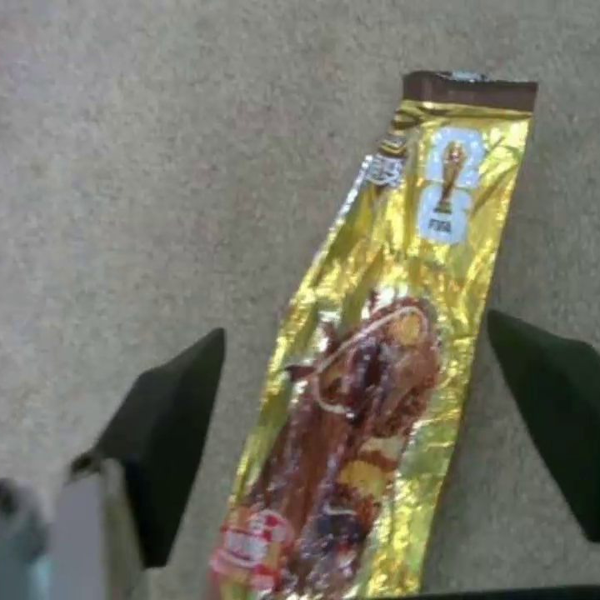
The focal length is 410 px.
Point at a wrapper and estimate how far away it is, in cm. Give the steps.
Pixel: (349, 448)
Edge pixels: (285, 318), (471, 366)
Span in the image = √((471 - 285)² + (366 - 318)²) = 192 px
Actual span ≈ 7.0 cm
Distance = focal length × actual span / span in the image = 410 × 7.0 / 192 = 14.9 cm
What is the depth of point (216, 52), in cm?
19.1
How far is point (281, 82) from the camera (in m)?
0.18
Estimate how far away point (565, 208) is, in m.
0.15
